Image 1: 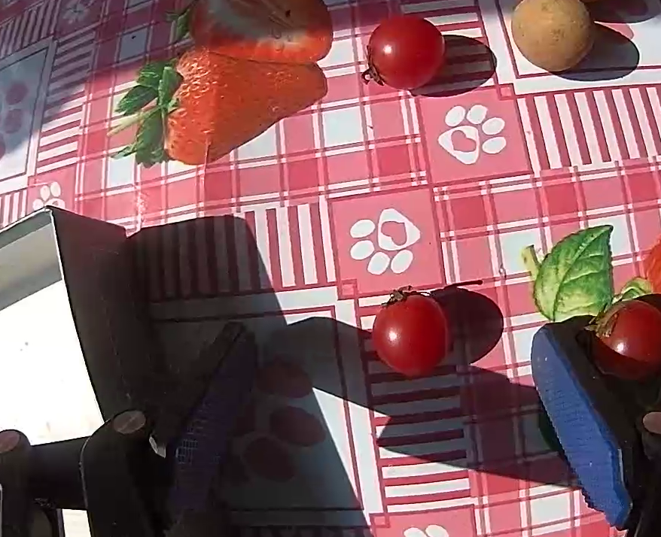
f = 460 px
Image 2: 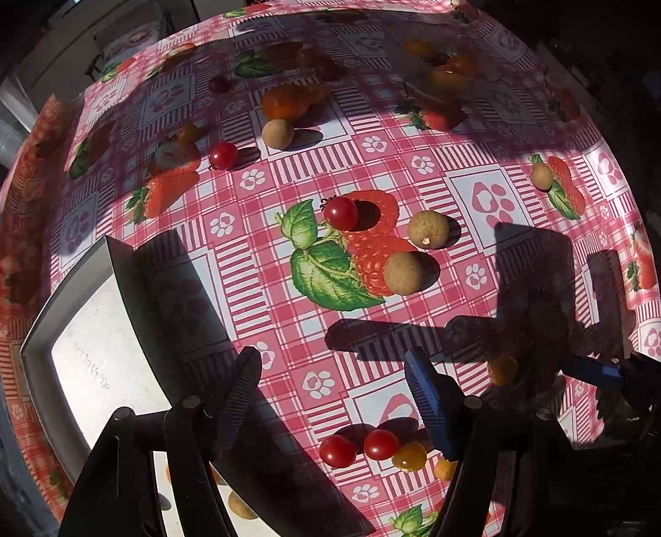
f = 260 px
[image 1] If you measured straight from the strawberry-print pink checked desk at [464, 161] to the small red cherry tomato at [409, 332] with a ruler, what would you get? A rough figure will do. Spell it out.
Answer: fifty-one millimetres
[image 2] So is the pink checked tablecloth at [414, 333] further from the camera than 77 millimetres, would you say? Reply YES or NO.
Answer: YES
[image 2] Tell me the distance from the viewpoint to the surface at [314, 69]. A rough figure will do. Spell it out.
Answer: one hundred ninety-five millimetres
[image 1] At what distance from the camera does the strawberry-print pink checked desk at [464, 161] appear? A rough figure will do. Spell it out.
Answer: one hundred twenty-four millimetres
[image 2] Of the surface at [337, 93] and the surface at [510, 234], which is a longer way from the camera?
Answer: the surface at [337, 93]
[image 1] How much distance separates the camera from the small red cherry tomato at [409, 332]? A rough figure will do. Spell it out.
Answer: one hundred nine millimetres
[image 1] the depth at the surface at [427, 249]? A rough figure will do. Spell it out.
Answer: one hundred twenty-five millimetres
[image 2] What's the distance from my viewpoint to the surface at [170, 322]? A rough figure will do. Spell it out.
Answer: one hundred fifty-four millimetres
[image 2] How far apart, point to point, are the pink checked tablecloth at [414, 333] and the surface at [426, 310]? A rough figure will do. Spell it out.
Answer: sixteen millimetres
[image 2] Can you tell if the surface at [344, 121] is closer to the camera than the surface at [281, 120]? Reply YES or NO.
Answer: NO
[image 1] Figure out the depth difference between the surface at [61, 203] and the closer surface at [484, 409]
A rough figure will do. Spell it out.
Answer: thirty-six millimetres
